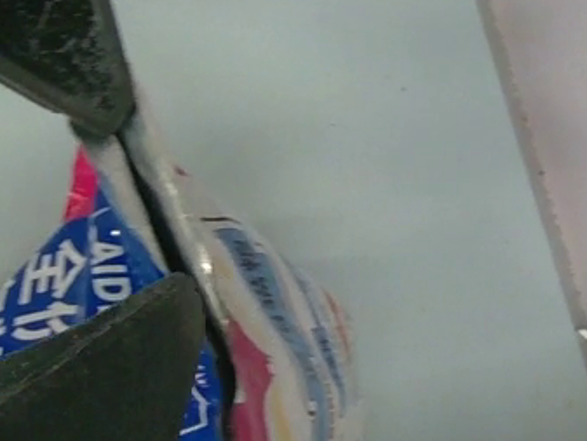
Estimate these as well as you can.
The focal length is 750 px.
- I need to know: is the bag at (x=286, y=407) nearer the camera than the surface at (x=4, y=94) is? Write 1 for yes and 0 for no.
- 1
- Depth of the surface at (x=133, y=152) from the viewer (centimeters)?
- About 18.1 centimeters
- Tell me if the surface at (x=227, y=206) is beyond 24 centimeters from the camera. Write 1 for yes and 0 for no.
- 1
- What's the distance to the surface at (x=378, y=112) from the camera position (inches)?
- About 22.6 inches
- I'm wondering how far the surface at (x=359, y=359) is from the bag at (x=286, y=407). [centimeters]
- About 30.0 centimeters
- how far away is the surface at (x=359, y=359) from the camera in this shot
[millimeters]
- About 499 millimeters
